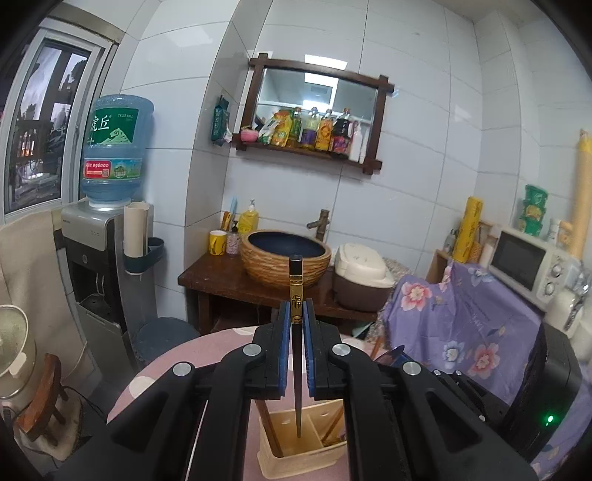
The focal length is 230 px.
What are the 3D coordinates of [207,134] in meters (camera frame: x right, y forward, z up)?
(-0.359, 0.779, 0.456)

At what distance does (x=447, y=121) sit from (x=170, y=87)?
1.45m

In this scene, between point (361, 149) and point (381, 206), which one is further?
point (381, 206)

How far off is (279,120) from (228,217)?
1.797ft

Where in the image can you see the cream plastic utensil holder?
[296,457]

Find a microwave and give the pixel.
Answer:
(529,263)

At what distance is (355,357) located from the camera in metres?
0.07

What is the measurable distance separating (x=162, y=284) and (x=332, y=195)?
937 mm

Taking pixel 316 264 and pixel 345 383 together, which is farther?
pixel 316 264

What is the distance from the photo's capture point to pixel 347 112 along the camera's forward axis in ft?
3.06

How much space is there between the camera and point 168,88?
62.5 centimetres

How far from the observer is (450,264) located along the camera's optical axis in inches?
39.86

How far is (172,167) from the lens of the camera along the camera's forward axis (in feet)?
2.40

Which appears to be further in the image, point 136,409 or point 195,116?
point 195,116

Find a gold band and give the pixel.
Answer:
(296, 296)

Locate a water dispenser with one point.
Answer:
(107, 259)

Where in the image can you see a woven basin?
(285,259)

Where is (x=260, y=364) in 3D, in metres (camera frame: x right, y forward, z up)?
(-0.013, 0.073, -0.041)

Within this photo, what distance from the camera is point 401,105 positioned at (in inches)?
38.12

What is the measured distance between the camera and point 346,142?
0.95 m

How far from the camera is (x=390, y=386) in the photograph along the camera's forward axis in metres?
0.06

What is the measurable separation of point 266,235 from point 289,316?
0.97m
